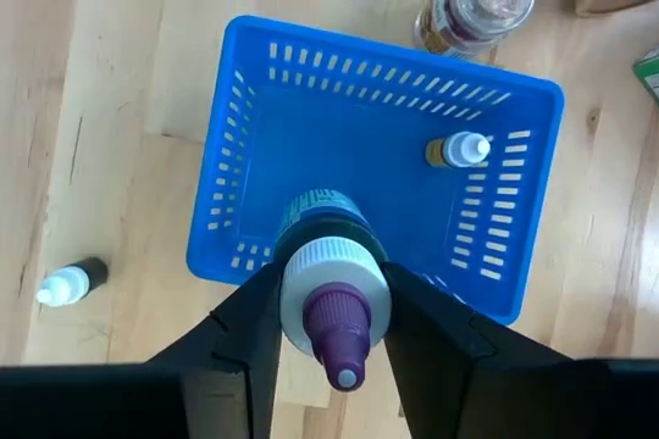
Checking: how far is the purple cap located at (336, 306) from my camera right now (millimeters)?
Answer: Roughly 84 millimeters.
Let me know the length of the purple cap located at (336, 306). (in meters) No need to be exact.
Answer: I make the purple cap located at (336, 306) about 0.02 meters.
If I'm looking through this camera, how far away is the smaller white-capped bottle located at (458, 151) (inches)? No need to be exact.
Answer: About 8 inches from the camera.
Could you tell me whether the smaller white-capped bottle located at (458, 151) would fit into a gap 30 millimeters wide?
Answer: yes
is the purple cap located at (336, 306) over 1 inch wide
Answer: no
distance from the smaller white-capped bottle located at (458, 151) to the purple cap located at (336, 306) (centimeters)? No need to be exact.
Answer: The distance is about 14 centimeters.
